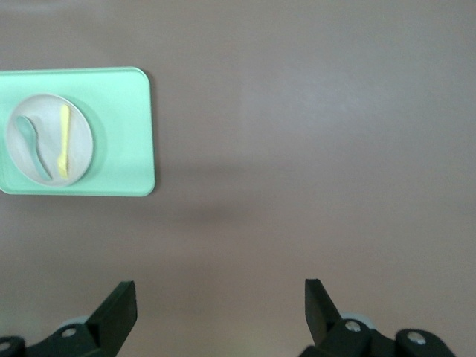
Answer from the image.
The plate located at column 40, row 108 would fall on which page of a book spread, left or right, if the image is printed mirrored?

right

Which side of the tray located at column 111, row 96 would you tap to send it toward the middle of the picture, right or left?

left

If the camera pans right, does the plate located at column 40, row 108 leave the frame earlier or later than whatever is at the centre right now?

earlier

